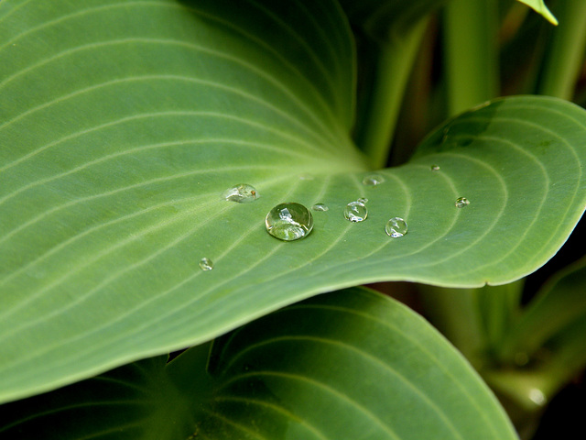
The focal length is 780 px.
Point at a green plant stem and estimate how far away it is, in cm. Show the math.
Position in the image: (389, 93)
Edge pixels: (371, 164), (422, 19)
Span in pixels = sqrt((422 - 371)**2 + (164 - 19)**2) = 154 px
Actual span ~ 3.7 cm
Depth = focal length * actual span / span in pixels = 780 * 3.7 / 154 = 18.7 cm
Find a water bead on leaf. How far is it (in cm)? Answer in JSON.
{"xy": [289, 222], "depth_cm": 11.3}
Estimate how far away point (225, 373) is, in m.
0.116
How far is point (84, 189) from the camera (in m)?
0.114
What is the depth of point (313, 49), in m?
0.156
